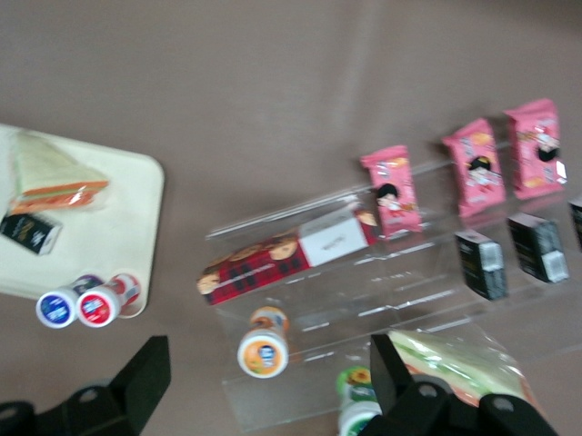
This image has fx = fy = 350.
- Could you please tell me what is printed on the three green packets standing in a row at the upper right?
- Those three packets are actually pink rather than green, and each has a dark-haired cartoon character on it.
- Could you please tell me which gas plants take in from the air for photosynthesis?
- Plants take in carbon dioxide for photosynthesis.
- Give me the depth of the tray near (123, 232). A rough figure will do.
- ~55 cm
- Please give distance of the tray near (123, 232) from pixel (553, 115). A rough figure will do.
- ~63 cm
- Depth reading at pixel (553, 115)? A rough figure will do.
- ~44 cm
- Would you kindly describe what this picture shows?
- The picture shows a pale tray at the left holding a wrapped sandwich and a few small packaged items, beside a clear stand with assorted packaged goods, with black gripper fingers at the bottom edge.
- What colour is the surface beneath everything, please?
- The surface is a greyish brown.
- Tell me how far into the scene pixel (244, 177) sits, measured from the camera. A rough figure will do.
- ~53 cm
